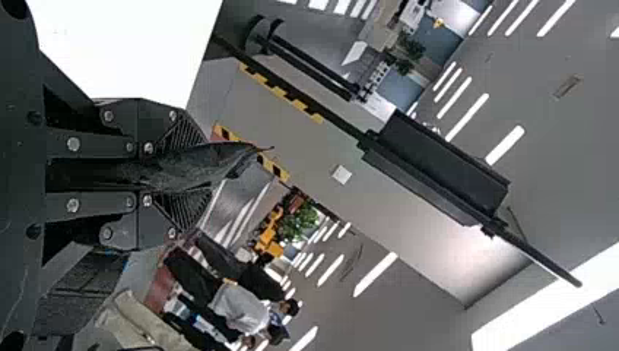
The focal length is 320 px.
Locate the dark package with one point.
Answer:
(212, 163)

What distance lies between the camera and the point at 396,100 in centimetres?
1094.1

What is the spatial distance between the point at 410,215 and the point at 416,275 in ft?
5.610

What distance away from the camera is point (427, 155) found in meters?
1.606

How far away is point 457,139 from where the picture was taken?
5523 millimetres

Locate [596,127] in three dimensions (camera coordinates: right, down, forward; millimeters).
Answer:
(2324, -371, 2545)

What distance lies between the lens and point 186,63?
1.758 feet

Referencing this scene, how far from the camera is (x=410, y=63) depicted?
10.497 m

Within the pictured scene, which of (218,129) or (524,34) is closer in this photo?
(218,129)

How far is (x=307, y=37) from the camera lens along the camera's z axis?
3.416 m

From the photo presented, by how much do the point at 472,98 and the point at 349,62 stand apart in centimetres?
251.9

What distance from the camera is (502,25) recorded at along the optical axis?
7.518 meters

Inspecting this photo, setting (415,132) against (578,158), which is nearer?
(415,132)

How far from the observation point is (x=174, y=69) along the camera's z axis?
51.6 cm

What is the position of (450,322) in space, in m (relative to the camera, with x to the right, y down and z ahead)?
(1.201, 1.277, 2.690)

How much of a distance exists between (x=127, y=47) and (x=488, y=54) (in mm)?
8355

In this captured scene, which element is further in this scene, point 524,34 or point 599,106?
point 524,34

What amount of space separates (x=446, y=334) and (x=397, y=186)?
1.372 meters
